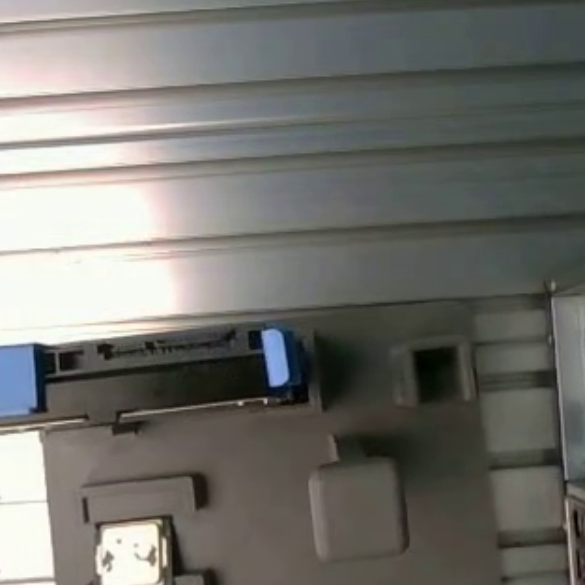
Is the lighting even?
No, there's bright glare on the left
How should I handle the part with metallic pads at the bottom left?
Gently, by its edges
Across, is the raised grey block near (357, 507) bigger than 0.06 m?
No.
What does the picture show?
A grey fixture plate with raised blocks, a dark slotted part with blue ends and a small chip-like piece, set on a ridged metal surface.
